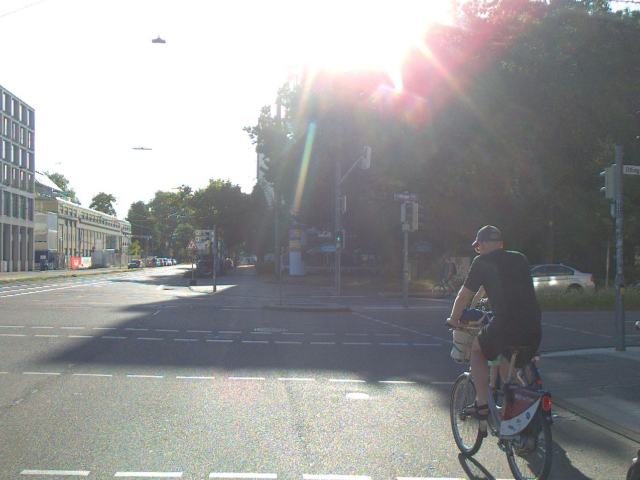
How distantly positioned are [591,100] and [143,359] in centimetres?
4611

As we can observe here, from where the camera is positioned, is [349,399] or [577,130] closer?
[349,399]

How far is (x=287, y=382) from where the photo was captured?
10.7 metres

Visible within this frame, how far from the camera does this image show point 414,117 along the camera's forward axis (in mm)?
43655

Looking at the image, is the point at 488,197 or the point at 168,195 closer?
the point at 488,197

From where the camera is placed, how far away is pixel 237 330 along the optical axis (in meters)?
18.1

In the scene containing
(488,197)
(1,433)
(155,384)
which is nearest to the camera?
(1,433)

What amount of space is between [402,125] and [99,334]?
3281 cm

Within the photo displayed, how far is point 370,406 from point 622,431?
2.64m

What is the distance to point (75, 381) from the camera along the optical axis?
1023 centimetres

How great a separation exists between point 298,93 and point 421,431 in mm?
44213

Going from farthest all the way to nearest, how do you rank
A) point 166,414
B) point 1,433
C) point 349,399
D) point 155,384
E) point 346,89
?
point 346,89 > point 155,384 > point 349,399 > point 166,414 > point 1,433

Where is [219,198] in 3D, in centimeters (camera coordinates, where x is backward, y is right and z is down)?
(-7507, -937, -373)

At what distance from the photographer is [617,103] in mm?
43774

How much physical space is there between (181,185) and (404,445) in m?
72.6

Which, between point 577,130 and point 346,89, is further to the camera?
point 346,89

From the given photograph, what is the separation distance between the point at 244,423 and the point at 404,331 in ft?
36.0

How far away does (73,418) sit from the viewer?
7.91 meters

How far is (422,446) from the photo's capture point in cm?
717

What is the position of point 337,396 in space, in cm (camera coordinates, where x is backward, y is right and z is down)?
(-970, 20, 179)

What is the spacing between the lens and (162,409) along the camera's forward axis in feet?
27.8

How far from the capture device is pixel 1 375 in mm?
10454

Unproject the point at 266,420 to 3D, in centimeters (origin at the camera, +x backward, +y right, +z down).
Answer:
(-796, -53, 170)
